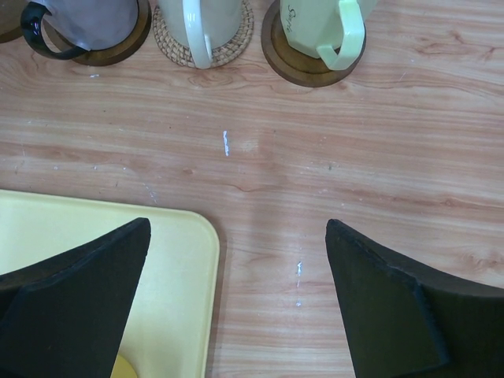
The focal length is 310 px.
Question: Suppose the rectangular yellow plastic tray at 167,332 and a cup placed at the exact middle of the image trade positions. Which way does the rectangular yellow plastic tray at 167,332 travel, left or right?
Answer: right

Question: To set a cup down right next to the tan coaster at 174,50, which side of the image should it go on, right or left?
Answer: left

